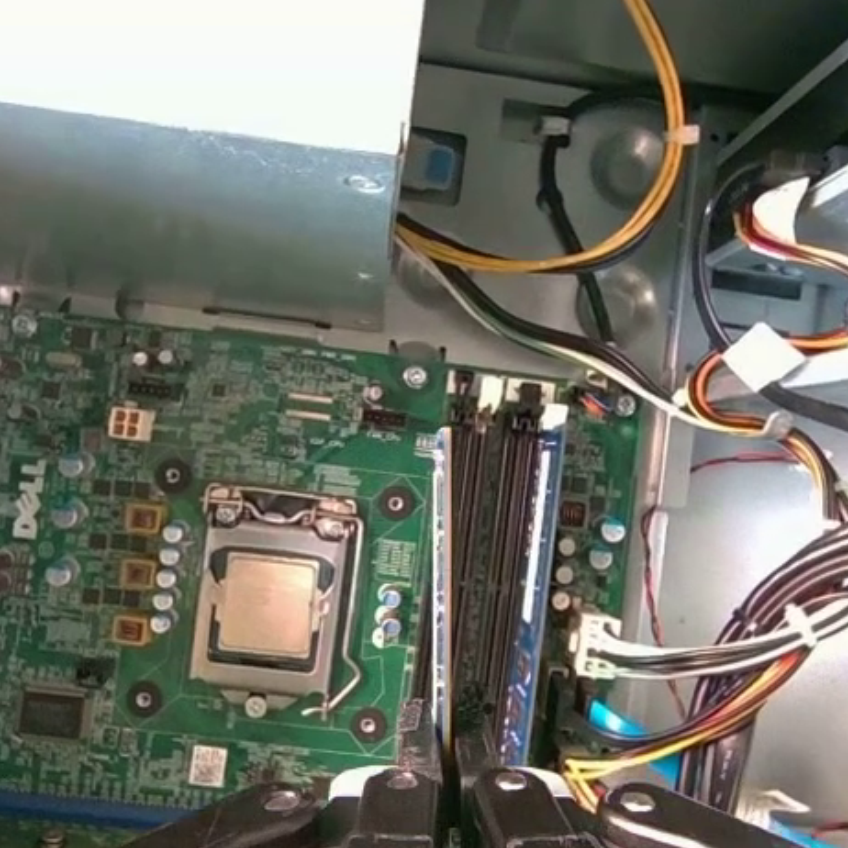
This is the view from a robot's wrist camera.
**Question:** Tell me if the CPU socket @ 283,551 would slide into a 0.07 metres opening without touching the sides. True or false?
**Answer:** true

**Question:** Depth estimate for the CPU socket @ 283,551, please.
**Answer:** 9.5 inches

